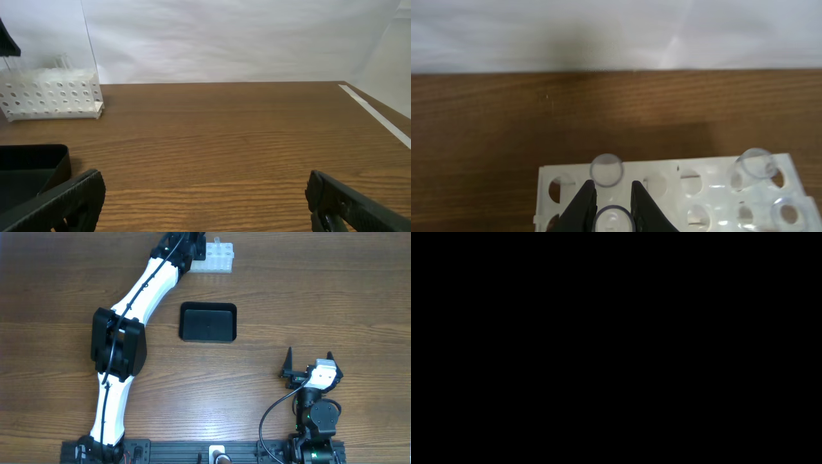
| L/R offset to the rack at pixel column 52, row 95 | left 31 centimetres |
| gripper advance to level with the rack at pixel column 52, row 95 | 31 centimetres |
